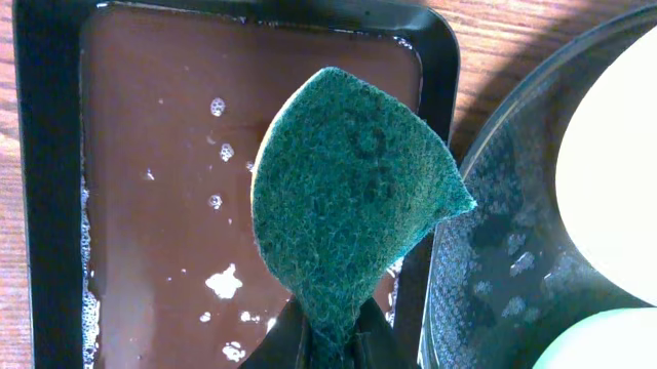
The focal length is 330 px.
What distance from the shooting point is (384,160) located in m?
0.08

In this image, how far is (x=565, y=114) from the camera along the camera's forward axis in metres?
0.21

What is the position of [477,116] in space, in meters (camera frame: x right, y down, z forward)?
(0.090, -0.042, 0.205)

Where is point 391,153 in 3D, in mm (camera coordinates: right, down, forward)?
(15, -8, 84)

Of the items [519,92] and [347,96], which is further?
[519,92]

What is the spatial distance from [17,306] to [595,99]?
351mm

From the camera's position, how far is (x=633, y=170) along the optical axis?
0.692ft

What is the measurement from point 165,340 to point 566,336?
0.26 m

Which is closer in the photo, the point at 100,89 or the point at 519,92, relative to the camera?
the point at 100,89

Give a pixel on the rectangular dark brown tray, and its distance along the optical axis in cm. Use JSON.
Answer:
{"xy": [154, 175], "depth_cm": 17.7}

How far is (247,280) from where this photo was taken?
19.3 centimetres

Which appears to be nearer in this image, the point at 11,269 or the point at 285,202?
the point at 285,202

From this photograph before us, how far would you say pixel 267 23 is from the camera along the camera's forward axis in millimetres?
172

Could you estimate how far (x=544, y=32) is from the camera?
0.20 meters

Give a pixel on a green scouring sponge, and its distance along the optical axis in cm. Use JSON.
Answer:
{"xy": [349, 195], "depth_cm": 8.1}

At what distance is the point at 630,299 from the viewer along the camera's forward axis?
23.7 centimetres

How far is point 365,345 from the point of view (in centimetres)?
6.2

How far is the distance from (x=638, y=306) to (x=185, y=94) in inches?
13.09

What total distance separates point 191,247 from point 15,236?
0.09 metres
